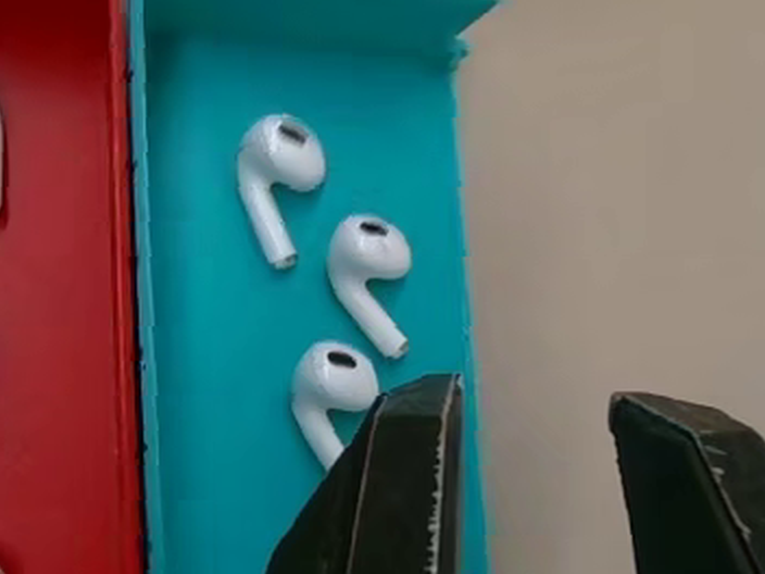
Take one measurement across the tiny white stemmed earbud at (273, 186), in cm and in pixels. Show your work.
True span ≈ 2.6 cm
Endpoints: (257, 235), (297, 120)
Apparent span = √((297 − 257)² + (235 − 120)²) = 122 px
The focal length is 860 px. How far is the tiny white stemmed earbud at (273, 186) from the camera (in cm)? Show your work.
Depth = focal length × true span ÷ apparent span = 860 × 2.6 ÷ 122 = 18.3 cm
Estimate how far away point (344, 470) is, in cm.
7.4
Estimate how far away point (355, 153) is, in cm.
19.0
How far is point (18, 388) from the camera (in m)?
0.158
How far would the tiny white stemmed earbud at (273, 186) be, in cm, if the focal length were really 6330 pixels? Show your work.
Depth = focal length × true span ÷ apparent span = 6330 × 2.6 ÷ 122 = 134.9 cm
